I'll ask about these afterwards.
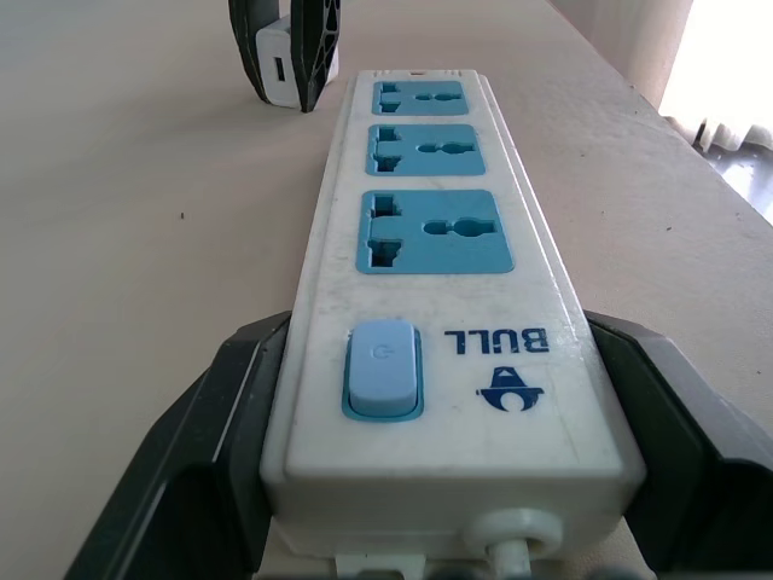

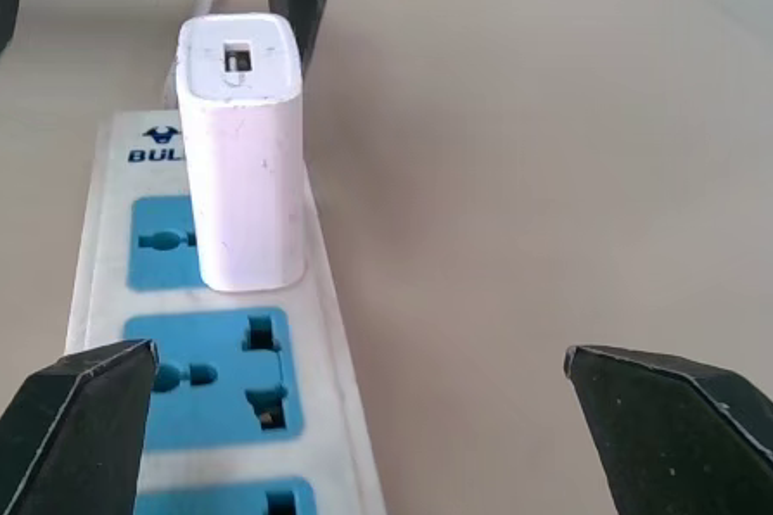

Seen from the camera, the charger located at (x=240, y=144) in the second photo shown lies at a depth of 4.9 inches.
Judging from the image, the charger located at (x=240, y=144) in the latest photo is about 2.2 inches long.
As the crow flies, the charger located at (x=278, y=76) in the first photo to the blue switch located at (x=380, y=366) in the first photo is 8.3 inches.
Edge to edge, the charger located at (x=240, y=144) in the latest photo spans 0.9 inches.
